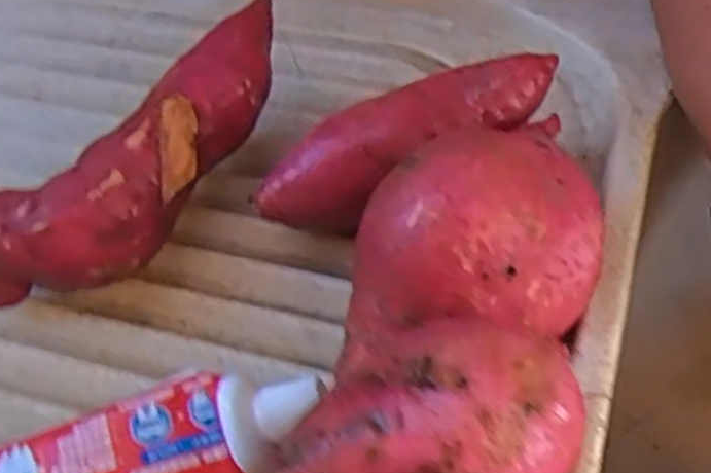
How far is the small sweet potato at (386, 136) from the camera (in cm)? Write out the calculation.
Edge pixels: (271, 220), (530, 53)
Physical span ≈ 9.6 cm
Span in the image = √((530 - 271)² + (220 - 53)²) = 308 px
Focal length ≈ 810 px
Depth = focal length · physical span / span in the image = 810 · 9.6 / 308 = 25.2 cm
